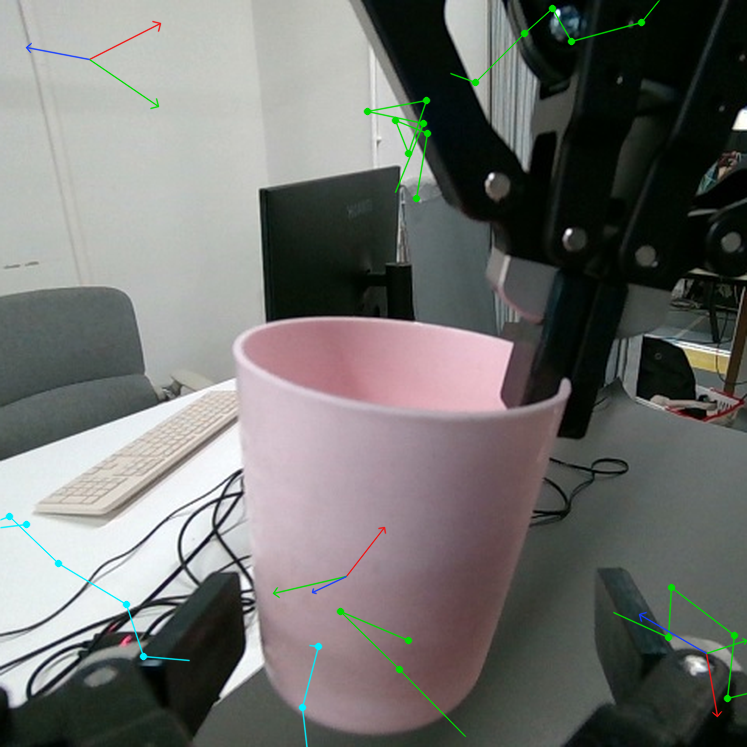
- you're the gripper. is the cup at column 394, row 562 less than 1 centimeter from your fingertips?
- no
